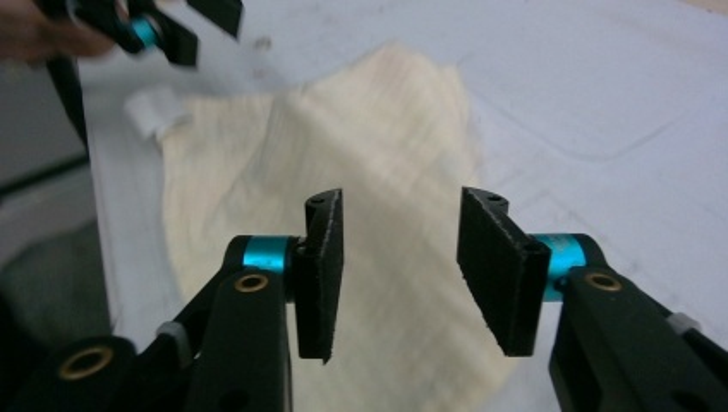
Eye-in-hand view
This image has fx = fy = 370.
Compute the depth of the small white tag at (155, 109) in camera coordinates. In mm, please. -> 278 millimetres
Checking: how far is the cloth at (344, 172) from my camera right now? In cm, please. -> 23.3 centimetres
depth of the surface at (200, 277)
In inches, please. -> 8.1 inches
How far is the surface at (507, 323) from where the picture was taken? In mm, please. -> 77 millimetres
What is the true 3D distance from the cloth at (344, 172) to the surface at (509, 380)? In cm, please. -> 14.2 centimetres
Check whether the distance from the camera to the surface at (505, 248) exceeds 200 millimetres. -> no
